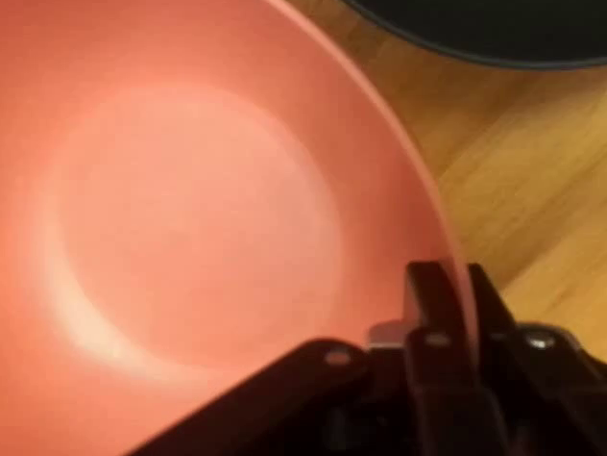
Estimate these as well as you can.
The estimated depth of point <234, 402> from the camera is 11cm.
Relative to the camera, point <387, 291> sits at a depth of 21cm.
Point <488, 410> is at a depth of 10cm.
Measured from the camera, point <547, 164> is 25cm away.
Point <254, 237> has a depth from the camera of 24cm.
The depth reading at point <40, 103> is 22cm.
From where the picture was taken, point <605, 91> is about 24cm away.
